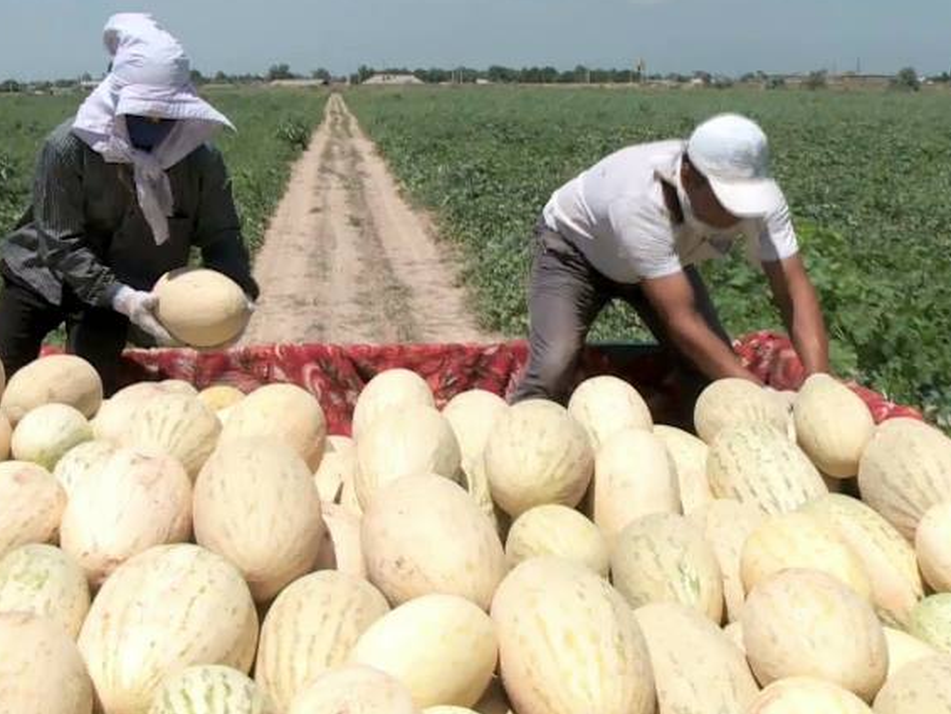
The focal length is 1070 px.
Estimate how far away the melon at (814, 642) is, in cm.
210.7
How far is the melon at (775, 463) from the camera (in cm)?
300.0
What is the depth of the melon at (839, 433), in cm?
315.0
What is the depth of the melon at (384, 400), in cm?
346.7
